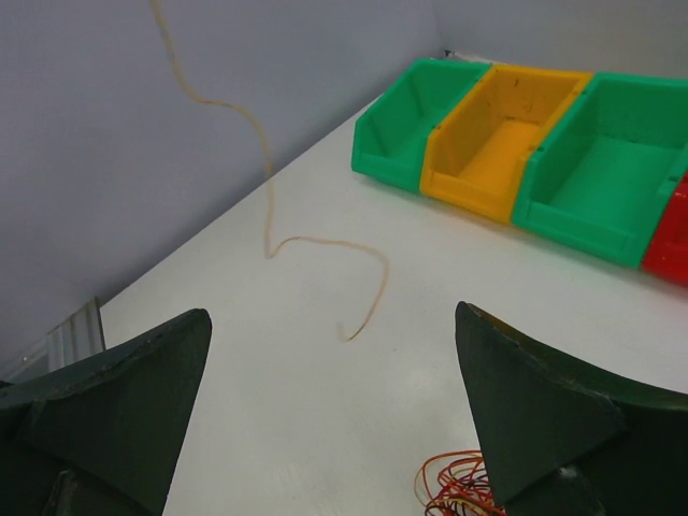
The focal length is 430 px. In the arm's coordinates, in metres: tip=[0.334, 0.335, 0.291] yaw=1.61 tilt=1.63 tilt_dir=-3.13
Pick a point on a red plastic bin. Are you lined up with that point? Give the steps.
Red plastic bin: pixel (664, 260)
Spot straight below the gripper: (452, 490)
Error right in the picture ~ 0.203 m
Error up in the picture ~ 0.146 m
Picture right, in the arm's axes = (cos(yaw), sin(yaw)) = (cos(1.61), sin(1.61)) = (-0.039, 0.999)
Picture up, in the arm's axes = (-sin(yaw), cos(yaw)) = (-0.999, -0.039)
Move = error right * picture right + error up * picture up = 0.203 * (-0.039, 0.999) + 0.146 * (-0.999, -0.039) = (-0.154, 0.197) m
Target = tip + move = (0.334, 0.335) + (-0.154, 0.197) = (0.180, 0.532) m
Length of the move = sqrt((-0.154)**2 + 0.197**2) = 0.250 m
Lined up (within 0.02 m)? 0.250 >= 0.02, so no
